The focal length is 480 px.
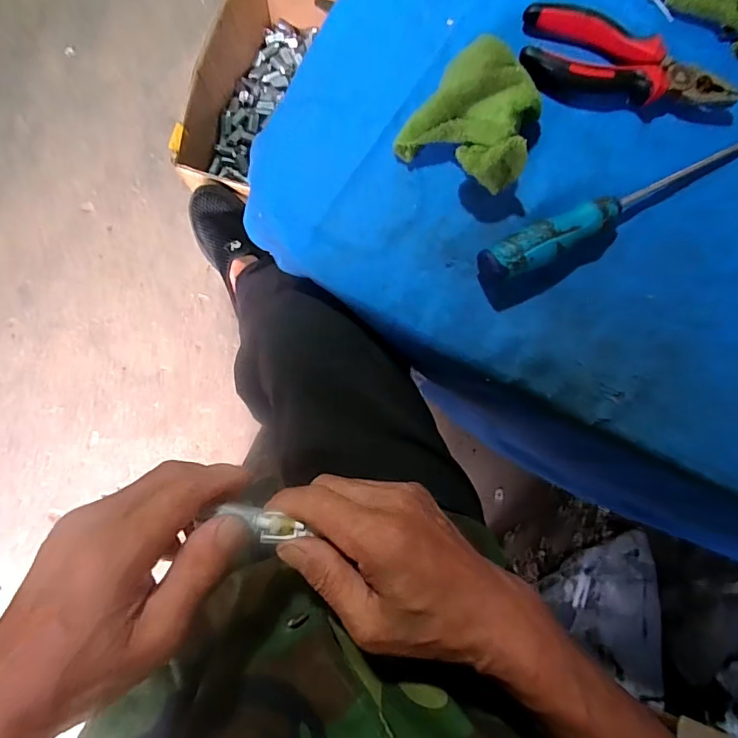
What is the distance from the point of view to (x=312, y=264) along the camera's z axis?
34.3 centimetres

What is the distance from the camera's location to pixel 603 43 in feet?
1.14

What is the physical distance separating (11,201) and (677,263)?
3.765ft

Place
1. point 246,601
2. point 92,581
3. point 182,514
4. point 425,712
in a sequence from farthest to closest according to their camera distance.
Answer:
point 246,601 → point 425,712 → point 182,514 → point 92,581

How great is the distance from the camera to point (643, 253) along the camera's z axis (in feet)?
1.18

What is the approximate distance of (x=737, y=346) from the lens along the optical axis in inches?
13.75

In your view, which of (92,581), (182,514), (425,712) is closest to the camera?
(92,581)

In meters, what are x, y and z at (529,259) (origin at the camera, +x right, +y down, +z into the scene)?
(0.106, -0.073, 0.320)

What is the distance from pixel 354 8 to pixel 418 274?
0.676 ft

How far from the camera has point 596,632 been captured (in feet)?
3.06

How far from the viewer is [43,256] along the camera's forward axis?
933 mm

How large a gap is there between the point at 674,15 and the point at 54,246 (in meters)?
1.03

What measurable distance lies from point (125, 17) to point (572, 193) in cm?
108.1

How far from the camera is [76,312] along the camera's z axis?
938 millimetres

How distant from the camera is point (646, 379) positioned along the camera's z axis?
0.35 meters

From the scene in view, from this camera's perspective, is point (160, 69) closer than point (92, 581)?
No

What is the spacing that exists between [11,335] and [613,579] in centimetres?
124.8

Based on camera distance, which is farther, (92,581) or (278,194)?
(278,194)

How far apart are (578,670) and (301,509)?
177 mm

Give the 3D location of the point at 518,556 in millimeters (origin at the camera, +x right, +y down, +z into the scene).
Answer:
(287, 360, 946)

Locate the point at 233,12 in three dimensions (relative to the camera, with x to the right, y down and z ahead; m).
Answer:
(-0.236, -0.622, 0.817)

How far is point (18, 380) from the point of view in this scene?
3.040 feet

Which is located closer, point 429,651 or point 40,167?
point 429,651
